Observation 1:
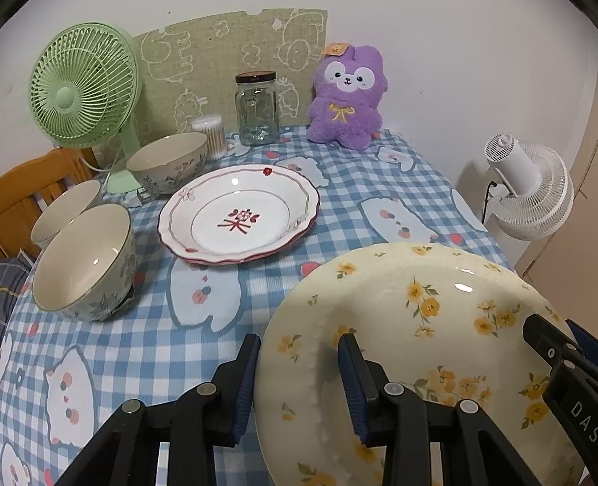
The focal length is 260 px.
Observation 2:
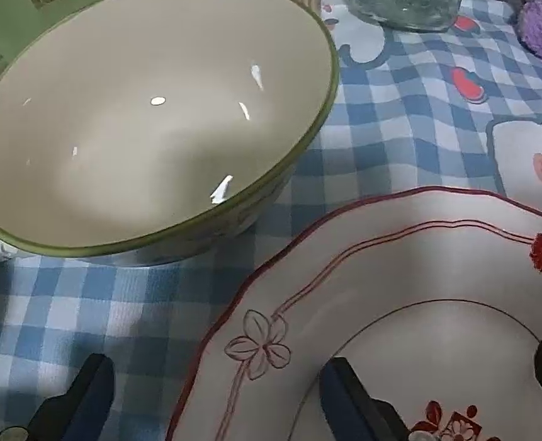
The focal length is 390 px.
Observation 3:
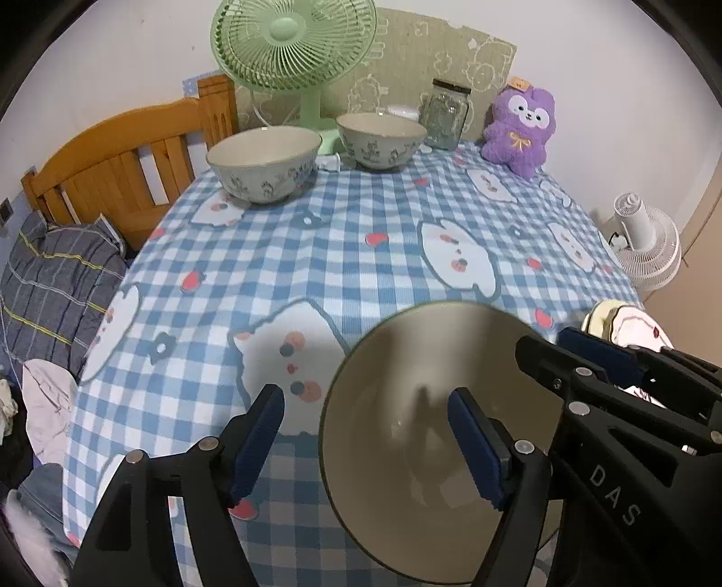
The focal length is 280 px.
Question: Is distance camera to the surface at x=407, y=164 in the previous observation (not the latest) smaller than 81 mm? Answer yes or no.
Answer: no

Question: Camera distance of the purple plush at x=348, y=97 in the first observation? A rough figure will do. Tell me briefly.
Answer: I'd say 397 mm.

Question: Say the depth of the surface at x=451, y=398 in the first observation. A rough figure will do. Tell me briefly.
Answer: The surface at x=451, y=398 in the first observation sits about 106 mm away.

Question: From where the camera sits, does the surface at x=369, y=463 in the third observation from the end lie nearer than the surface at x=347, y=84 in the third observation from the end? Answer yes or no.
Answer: yes

